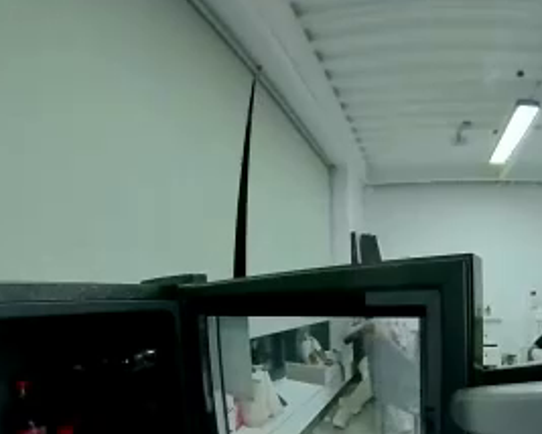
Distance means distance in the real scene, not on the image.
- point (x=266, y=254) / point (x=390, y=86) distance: 6 ft
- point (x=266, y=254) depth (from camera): 7 ft
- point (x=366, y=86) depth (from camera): 9 ft
